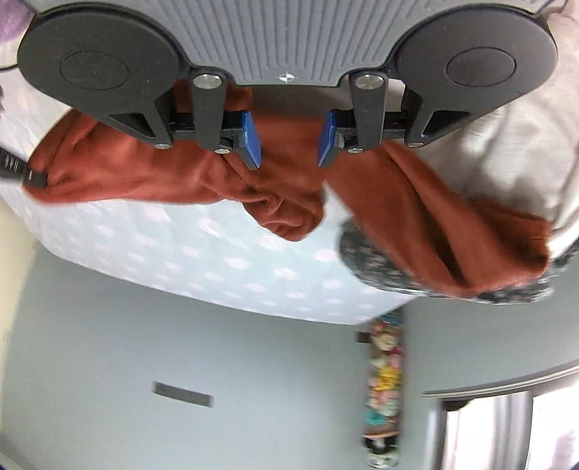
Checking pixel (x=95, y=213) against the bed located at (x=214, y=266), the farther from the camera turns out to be the bed located at (x=214, y=266).
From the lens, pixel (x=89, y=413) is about one hundred twenty-three centimetres away.
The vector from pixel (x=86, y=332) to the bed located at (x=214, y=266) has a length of one hundred fifty-two centimetres.
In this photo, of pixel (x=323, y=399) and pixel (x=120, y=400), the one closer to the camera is pixel (x=120, y=400).
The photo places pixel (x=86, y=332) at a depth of one hundred forty-eight centimetres.
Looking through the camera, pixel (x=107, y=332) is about one hundred fifty-five centimetres away.
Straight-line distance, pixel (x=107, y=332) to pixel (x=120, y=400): fifty-one centimetres.
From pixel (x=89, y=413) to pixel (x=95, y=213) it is one hundred seventy-one centimetres.
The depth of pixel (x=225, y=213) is fifty-nine centimetres.
